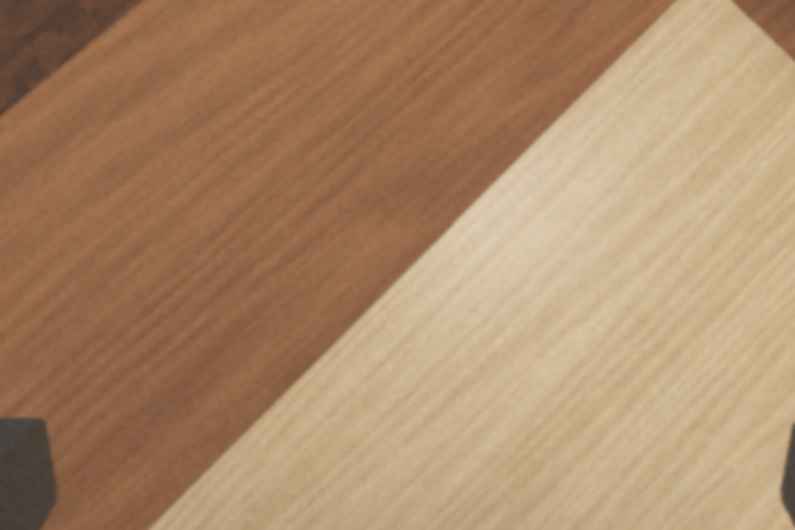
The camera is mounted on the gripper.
The spot at pixel (308,472) lies to the gripper's left.
Along the gripper's pointing direction, the spot at pixel (308,472) lies ahead of the fingertips by 10.0 centimetres.
In the camera picture, the jaws need to travel toward the spot at pixel (308,472) by going down.
